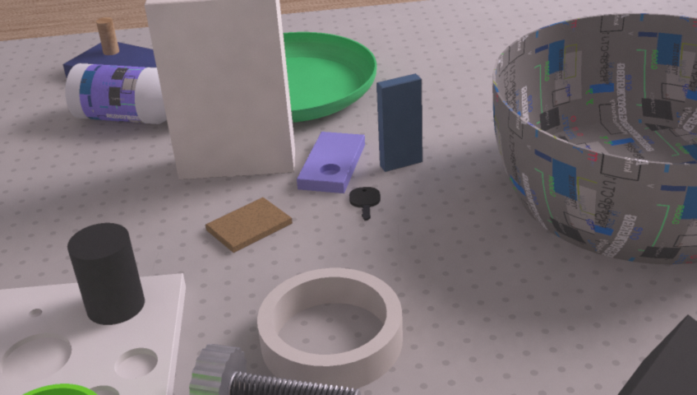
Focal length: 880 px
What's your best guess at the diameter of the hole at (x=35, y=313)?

1 cm

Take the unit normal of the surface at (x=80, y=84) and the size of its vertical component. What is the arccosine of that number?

47°

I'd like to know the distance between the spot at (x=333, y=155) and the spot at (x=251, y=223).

11 cm

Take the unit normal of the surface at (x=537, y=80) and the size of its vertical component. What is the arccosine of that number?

80°

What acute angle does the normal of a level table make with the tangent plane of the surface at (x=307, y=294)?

0°

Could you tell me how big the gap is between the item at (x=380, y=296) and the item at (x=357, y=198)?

9 cm

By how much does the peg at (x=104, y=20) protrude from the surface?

4 cm

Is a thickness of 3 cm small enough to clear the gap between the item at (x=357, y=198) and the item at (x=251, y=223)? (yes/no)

yes

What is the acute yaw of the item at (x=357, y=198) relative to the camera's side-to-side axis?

89°

